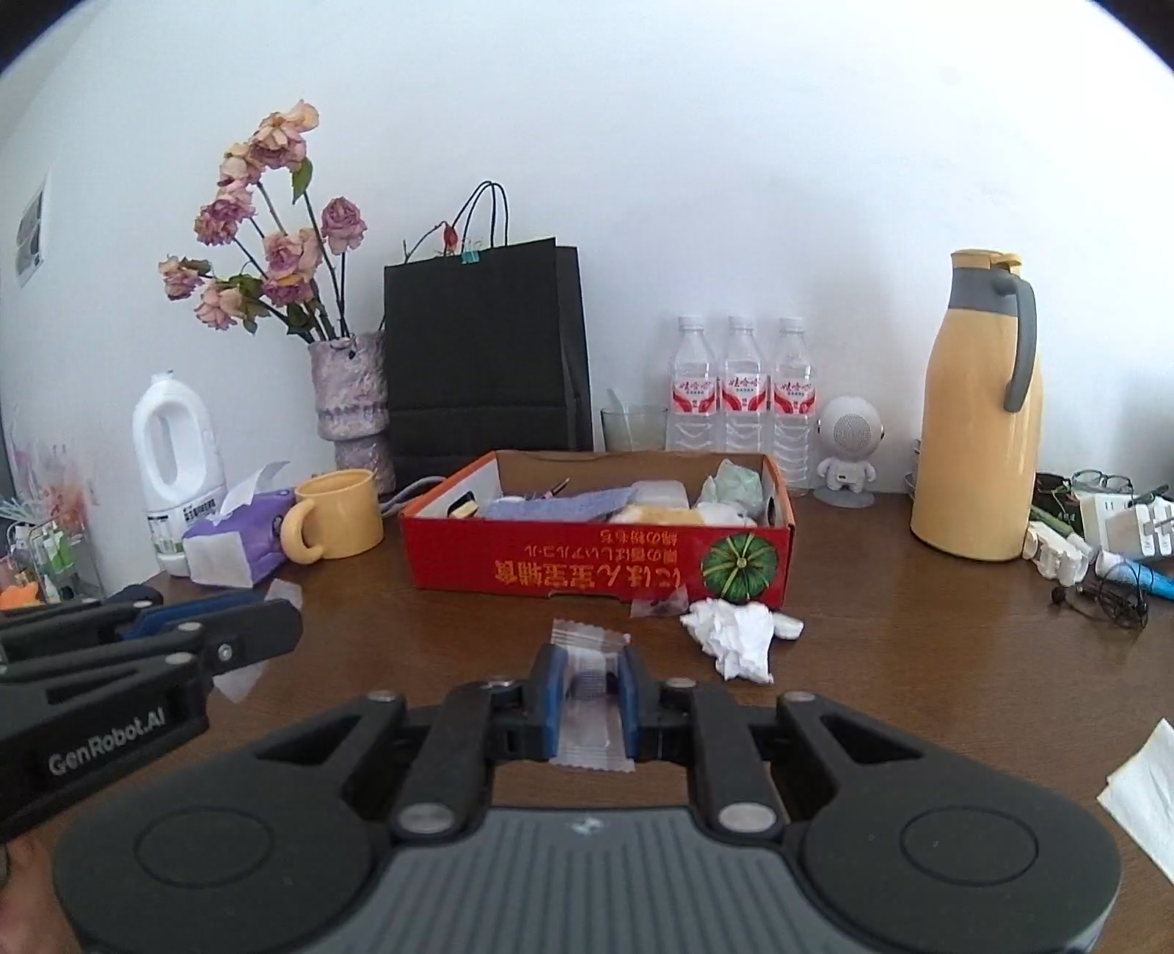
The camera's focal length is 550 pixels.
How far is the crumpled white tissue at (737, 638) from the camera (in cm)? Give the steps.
Actual size ≈ 6.6 cm
Endpoints: (684, 614), (769, 653)
Apparent size = √((769 − 684)² + (653 − 614)²) = 94 px
Depth = focal length × actual size ÷ apparent size = 550 × 6.6 ÷ 94 = 38.6 cm
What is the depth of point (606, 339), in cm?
71.2
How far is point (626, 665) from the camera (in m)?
0.118
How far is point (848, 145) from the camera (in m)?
0.526
